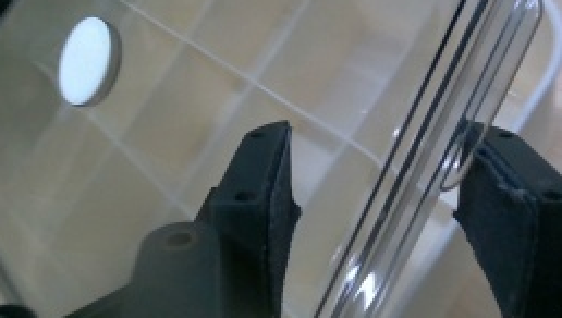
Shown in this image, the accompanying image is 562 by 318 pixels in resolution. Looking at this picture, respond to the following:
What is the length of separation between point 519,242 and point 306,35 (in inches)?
6.49

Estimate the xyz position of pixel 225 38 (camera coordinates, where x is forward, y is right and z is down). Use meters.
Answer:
(0.258, -0.029, -0.066)

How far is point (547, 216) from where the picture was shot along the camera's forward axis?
0.222 feet

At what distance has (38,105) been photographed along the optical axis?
31.0 cm

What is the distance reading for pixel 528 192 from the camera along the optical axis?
0.07 m

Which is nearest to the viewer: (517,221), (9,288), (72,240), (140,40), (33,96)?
(517,221)

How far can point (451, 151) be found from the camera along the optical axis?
9.2cm

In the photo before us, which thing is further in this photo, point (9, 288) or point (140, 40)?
point (140, 40)

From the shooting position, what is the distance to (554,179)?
0.07 m

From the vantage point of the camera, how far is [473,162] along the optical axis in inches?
3.52

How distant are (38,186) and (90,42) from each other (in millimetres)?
88

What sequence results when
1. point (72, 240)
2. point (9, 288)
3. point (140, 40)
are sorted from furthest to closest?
point (140, 40)
point (72, 240)
point (9, 288)

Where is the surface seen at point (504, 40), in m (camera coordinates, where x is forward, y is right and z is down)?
(0.090, 0.045, -0.024)

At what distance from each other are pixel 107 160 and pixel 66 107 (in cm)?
6.1

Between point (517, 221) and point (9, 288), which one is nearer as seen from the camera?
point (517, 221)

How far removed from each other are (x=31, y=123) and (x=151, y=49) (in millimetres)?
97

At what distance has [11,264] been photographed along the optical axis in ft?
0.75

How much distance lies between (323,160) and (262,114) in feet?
0.12

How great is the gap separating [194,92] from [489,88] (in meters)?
0.19

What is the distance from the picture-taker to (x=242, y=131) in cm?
22.2

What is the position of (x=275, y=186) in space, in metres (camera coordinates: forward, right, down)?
(0.080, -0.001, 0.004)

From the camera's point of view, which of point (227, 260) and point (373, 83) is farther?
point (373, 83)

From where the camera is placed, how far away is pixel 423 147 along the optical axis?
9.3 centimetres
